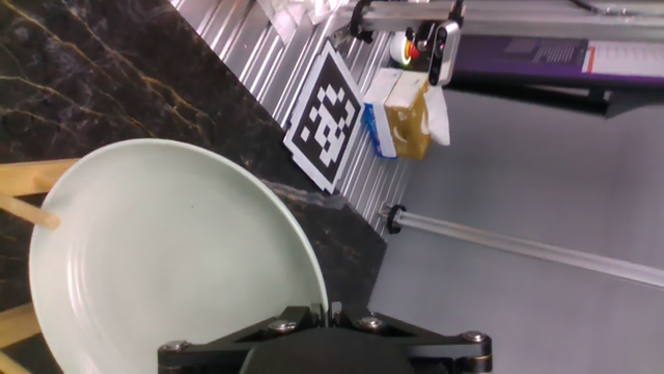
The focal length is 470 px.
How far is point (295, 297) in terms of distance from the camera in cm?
19.2

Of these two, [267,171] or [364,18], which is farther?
[364,18]

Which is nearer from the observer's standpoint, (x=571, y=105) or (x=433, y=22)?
(x=433, y=22)

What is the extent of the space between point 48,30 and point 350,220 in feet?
1.929

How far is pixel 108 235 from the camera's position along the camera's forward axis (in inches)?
8.28

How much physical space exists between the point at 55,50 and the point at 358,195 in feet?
1.913

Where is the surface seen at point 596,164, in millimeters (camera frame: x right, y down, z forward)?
(628, -43, 1132)

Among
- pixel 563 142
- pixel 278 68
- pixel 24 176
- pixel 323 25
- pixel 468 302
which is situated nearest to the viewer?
pixel 24 176

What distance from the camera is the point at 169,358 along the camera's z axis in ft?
0.392

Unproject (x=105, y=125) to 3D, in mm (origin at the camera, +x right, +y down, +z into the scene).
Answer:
(-195, -49, 400)

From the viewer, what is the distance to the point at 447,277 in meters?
1.118

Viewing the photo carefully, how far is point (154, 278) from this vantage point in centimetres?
21.5

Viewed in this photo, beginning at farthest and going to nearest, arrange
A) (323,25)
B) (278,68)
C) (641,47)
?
(641,47) → (323,25) → (278,68)

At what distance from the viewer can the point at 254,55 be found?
0.551 metres

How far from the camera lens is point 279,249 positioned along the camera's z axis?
19.3 centimetres

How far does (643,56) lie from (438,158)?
1.845 ft

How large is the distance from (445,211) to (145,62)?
922 millimetres

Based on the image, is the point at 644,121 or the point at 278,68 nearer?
the point at 278,68

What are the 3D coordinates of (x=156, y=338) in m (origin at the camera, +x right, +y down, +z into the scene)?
(-0.083, 0.072, 0.219)

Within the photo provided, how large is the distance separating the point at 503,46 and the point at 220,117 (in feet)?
2.123

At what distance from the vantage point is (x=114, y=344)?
0.216 m

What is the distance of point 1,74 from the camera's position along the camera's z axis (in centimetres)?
32.4

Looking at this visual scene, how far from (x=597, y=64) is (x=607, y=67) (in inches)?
0.70
